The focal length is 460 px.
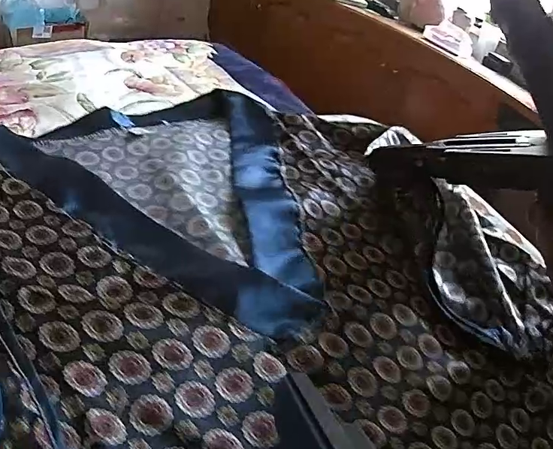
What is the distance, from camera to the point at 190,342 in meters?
0.199

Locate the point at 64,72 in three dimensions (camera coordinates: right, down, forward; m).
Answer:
(-0.518, -0.404, 1.059)

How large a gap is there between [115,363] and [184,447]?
1.83 inches

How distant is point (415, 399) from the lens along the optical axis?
0.215 metres

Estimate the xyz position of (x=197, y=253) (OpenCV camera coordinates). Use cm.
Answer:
(-4.2, 1.5, 24.4)

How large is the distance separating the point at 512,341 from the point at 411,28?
160.9cm

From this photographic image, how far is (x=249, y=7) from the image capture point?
76.96 inches

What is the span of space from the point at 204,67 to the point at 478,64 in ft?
3.118

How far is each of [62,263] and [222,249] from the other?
87mm

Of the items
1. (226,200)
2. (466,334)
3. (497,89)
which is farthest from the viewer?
(497,89)

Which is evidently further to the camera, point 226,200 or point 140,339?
point 226,200

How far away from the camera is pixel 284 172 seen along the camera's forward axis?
34.9 centimetres

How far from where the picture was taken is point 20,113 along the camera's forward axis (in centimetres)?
84.6

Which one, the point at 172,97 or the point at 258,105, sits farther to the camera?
the point at 172,97

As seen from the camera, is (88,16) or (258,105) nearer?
(258,105)

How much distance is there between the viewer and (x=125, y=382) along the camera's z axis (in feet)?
0.564

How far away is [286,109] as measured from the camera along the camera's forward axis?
1.200 metres

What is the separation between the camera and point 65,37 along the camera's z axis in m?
1.579

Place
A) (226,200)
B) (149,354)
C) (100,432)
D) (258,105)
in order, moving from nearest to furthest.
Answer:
(100,432)
(149,354)
(226,200)
(258,105)

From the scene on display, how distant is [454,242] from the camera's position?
0.992 feet

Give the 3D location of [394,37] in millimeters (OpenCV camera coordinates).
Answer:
(444, -635, 1494)

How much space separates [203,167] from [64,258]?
0.137 m

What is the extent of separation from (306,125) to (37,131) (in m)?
0.625
